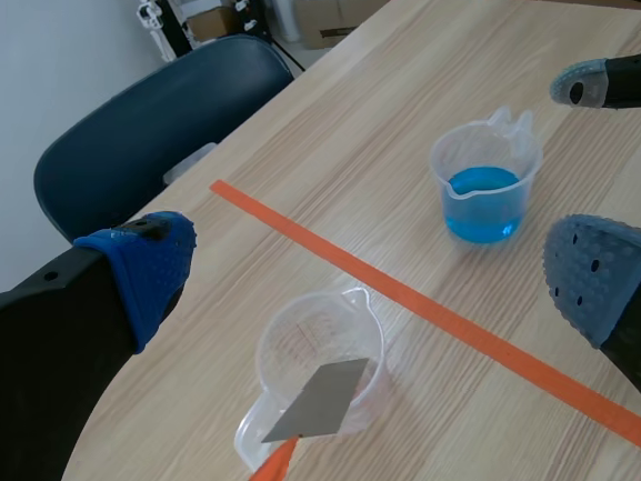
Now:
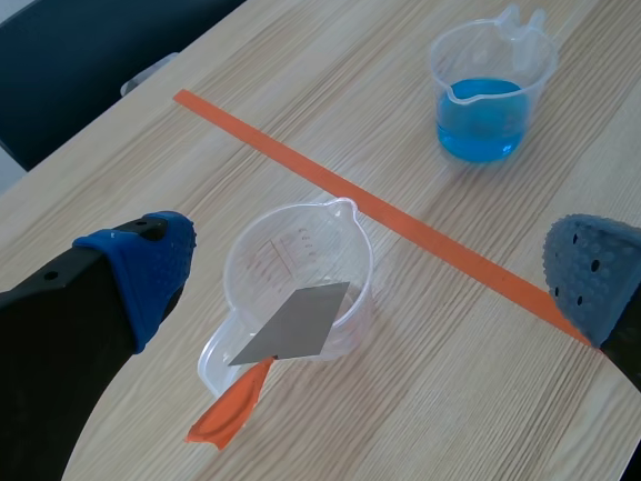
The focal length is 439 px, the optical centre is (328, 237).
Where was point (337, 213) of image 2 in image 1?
[352, 300]
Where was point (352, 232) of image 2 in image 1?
[367, 317]
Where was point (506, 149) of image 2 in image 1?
[506, 231]
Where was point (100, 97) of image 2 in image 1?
[142, 186]
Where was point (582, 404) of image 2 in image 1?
[589, 476]
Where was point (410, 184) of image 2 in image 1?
[421, 265]
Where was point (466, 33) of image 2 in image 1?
[463, 133]
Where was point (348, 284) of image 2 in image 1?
[367, 360]
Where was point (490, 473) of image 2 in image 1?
out of view
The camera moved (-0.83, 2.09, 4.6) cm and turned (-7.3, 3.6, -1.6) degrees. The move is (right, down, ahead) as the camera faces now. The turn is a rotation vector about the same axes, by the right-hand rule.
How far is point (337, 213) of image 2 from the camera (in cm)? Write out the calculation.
Same point in image 1: (352, 300)
Lens distortion: small
With the camera's turn undone = (352, 300) rotated by (7.3, -3.6, 1.6) degrees = (323, 244)
Disparity in y = 244 − 213 = 31 px
Pixels from centre = 244 − 237 = 7 px
Depth = (focal length × move down − pixels from centre × move ahead) ÷ disparity = (439 × 2.09 − 7 × 4.6) ÷ 31 = (917.51 − 32.2) ÷ 31 = 885.31 ÷ 31 = 28.6 cm
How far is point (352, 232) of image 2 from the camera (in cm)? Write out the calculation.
Same point in image 1: (367, 317)
Lens distortion: small
With the camera's turn undone = (367, 317) rotated by (7.3, -3.6, 1.6) degrees = (337, 261)
Disparity in y = 261 − 232 = 29 px
Pixels from centre = 261 − 237 = 24 px
Depth = (focal length × move down − pixels from centre × move ahead) ÷ disparity = (439 × 2.09 − 24 × 4.6) ÷ 29 = (917.51 − 110.4) ÷ 29 = 807.11 ÷ 29 = 27.8 cm
